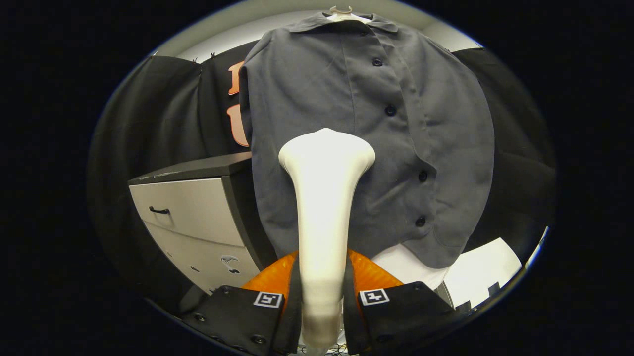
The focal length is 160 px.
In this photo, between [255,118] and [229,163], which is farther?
[229,163]

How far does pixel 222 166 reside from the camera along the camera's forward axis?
212mm

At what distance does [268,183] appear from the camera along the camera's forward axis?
0.691ft

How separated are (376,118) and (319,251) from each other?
194 mm

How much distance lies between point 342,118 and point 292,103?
74mm

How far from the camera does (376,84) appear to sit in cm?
17.4

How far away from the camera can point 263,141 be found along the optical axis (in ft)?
0.667

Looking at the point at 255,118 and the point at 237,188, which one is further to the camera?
the point at 237,188

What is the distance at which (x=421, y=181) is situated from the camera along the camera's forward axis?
0.194 meters

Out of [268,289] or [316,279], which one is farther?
[316,279]

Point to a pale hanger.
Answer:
[340,10]

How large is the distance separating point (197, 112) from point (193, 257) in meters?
1.151

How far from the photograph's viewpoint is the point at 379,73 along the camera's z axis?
169 millimetres

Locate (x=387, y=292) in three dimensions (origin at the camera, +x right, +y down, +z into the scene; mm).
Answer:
(33, 62, 57)

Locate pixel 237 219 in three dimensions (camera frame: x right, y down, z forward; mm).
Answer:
(-139, 67, 239)

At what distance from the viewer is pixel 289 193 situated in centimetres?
21.6

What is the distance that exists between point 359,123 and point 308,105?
0.075 metres

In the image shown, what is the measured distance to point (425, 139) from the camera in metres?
0.189
